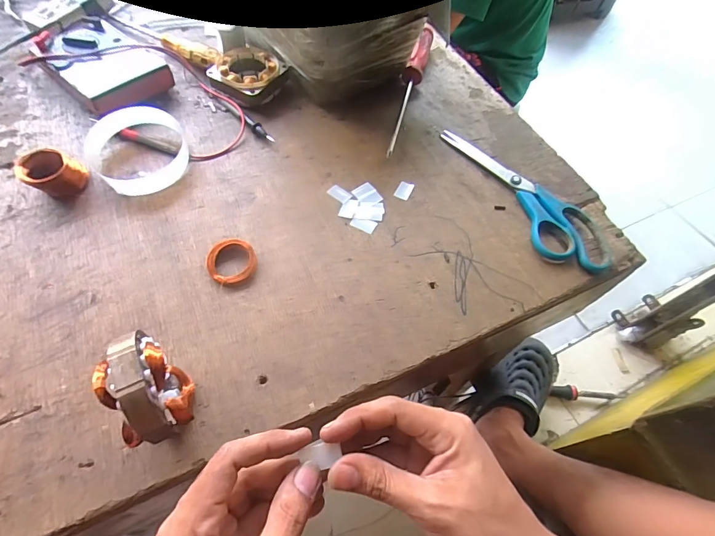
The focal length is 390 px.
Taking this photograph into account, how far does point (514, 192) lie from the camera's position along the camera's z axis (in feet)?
1.46

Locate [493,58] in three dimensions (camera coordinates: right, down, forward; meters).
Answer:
(0.364, -0.563, 1.056)

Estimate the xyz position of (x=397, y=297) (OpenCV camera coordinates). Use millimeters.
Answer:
(37, 27, 367)

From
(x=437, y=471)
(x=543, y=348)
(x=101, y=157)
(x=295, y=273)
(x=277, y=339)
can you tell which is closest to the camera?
(x=437, y=471)

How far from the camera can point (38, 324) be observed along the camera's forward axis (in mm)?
328

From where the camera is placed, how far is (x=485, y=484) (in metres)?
0.23

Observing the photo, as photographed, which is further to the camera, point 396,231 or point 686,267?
point 686,267

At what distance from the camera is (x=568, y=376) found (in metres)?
0.85

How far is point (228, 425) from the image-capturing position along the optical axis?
0.981 ft

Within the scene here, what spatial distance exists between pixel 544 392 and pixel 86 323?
0.72 meters

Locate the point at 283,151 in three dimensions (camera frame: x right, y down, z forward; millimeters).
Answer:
(-85, -134, 454)

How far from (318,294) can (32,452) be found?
238mm

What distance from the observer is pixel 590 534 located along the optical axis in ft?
1.40

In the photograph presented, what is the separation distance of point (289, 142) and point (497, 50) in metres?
0.85

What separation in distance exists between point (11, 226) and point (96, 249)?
0.289 ft

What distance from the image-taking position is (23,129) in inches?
17.40

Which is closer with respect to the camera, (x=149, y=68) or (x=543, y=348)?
(x=149, y=68)

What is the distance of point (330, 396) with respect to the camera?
315 millimetres

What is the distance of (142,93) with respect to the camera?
46.9 centimetres

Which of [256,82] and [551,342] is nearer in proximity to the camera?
[256,82]

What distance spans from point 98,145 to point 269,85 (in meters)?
0.20

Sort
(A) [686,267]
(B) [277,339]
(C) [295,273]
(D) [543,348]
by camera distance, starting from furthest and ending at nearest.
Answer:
1. (A) [686,267]
2. (D) [543,348]
3. (C) [295,273]
4. (B) [277,339]

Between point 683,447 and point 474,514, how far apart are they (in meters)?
0.34
